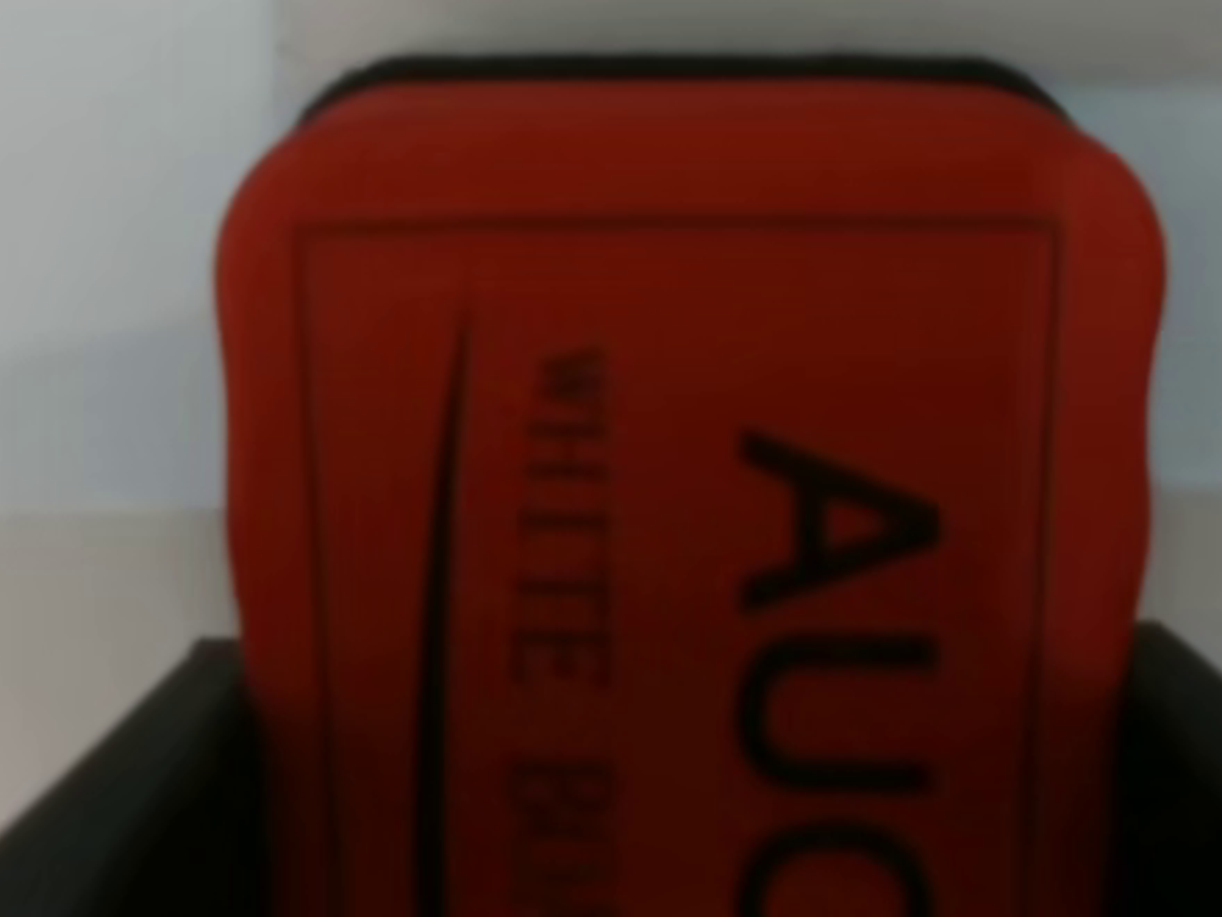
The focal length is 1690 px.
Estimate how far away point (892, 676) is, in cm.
10.9
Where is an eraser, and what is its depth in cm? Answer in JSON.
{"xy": [684, 509], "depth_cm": 10.7}
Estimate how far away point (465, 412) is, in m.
0.105
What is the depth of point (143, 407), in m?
0.121
